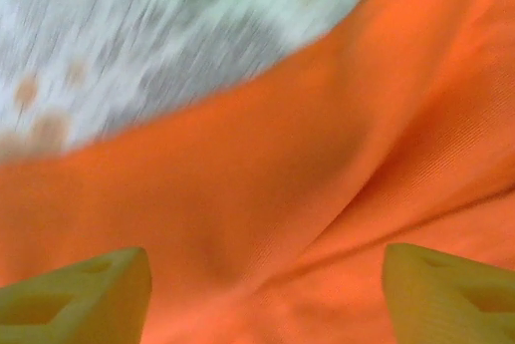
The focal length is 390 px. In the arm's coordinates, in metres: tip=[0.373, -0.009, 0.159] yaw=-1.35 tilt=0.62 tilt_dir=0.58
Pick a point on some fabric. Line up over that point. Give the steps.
Fabric: pixel (422, 125)
Going straight down, the gripper lands at: (320, 211)
Error right in the image ≈ 0.056 m
Error up in the image ≈ 0.046 m
Image right, in the arm's axes = (cos(yaw), sin(yaw)) = (cos(-1.35), sin(-1.35)) = (0.219, -0.976)
Image up, in the arm's axes = (-sin(yaw), cos(yaw)) = (0.976, 0.219)
Move = error right × image right + error up × image up = 0.056 × (0.219, -0.976) + 0.046 × (0.976, 0.219) = (0.057, -0.045) m
Goal = tip + move = (0.373, -0.009) + (0.057, -0.045) = (0.430, -0.054) m
Length of the move = √(0.057² + (-0.045)²) = 0.073 m
Lined up before the move (within 0.02 m)? 0.073 ≥ 0.02, so no
